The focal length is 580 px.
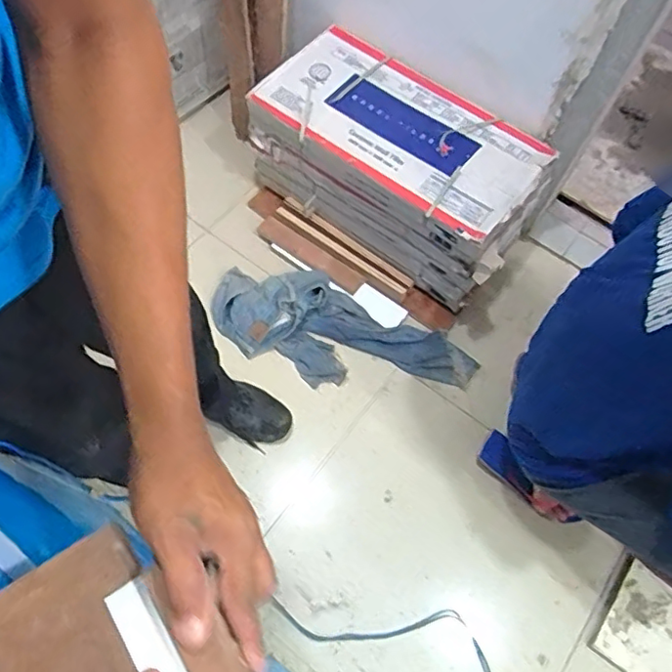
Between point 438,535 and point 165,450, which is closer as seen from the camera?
point 165,450

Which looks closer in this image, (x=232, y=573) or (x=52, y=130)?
(x=52, y=130)

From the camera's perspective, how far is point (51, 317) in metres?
0.533

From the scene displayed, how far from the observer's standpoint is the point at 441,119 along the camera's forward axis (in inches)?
48.46

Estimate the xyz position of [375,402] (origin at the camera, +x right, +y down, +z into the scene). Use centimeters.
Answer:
(8.9, 15.0, 130.1)

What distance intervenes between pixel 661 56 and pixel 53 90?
1.836 m

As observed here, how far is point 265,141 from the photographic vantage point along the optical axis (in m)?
1.338

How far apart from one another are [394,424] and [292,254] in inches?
19.36

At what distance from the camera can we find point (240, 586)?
0.365m

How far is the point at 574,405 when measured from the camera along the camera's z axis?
2.798 feet

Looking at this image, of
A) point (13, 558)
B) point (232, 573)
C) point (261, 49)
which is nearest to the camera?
point (232, 573)

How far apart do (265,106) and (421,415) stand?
0.760 m

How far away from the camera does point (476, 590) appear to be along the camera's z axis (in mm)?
1142

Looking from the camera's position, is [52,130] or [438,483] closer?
[52,130]

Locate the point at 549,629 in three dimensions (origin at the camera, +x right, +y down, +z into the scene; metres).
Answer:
(0.410, 0.564, 1.112)

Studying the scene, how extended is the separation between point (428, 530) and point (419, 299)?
1.704 ft

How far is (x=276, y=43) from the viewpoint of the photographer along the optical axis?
4.498ft

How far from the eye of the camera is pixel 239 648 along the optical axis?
35.8 cm

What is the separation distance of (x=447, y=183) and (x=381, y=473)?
2.026 ft

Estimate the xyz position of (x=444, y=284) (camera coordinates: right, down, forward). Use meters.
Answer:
(0.243, -0.115, 1.294)

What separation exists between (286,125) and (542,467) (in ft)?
2.787

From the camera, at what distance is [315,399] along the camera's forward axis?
1.306 m

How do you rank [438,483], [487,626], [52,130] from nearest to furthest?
[52,130] → [487,626] → [438,483]
